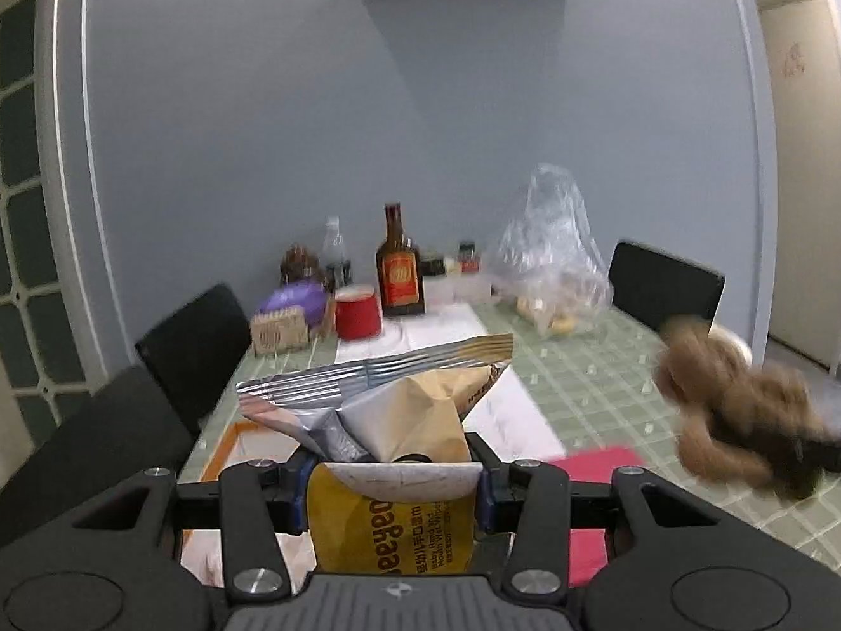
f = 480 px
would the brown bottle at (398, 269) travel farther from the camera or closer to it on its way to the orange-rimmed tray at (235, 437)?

closer

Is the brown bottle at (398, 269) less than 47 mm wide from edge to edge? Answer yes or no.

No

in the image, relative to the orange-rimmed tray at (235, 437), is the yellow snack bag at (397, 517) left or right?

right

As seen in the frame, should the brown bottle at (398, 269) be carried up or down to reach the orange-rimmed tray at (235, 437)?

down

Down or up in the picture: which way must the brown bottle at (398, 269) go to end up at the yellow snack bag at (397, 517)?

down

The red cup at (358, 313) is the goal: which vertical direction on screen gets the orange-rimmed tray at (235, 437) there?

up

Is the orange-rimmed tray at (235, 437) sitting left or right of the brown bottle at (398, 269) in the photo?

left

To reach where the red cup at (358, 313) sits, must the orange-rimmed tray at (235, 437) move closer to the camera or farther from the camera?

farther

